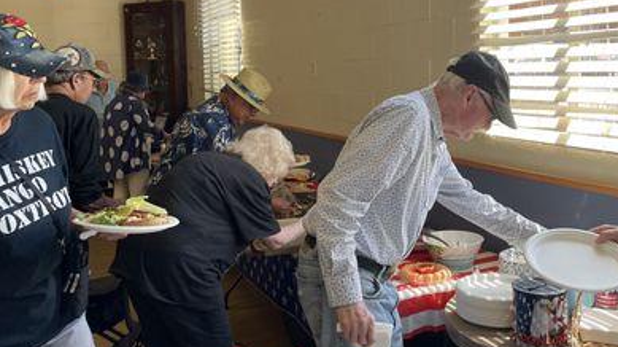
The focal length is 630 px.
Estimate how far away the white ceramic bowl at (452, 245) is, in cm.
233.0
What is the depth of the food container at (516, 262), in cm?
205.1
